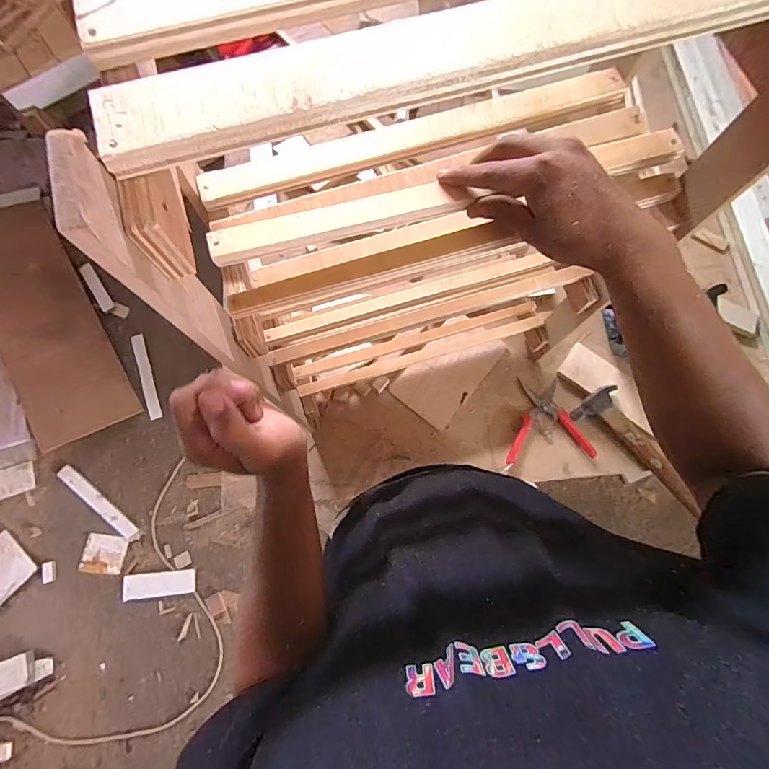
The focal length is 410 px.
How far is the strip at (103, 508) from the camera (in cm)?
140.3
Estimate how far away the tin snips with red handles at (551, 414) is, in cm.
74.6
